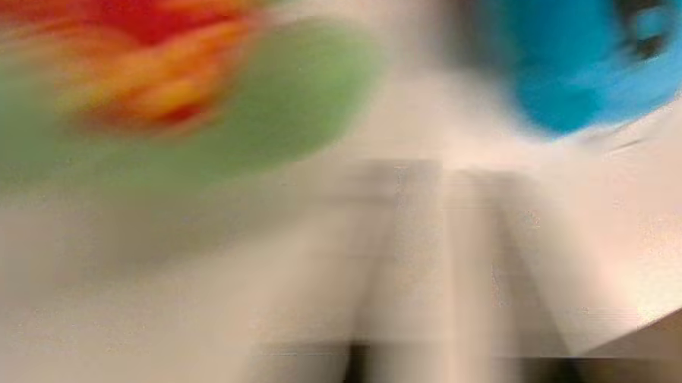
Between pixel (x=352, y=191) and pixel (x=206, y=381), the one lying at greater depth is pixel (x=352, y=191).
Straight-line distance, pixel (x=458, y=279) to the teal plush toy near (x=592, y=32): 10.6 centimeters.
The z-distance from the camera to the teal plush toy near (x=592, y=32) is 17.0 centimeters.
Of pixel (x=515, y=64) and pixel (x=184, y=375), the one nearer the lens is pixel (x=184, y=375).
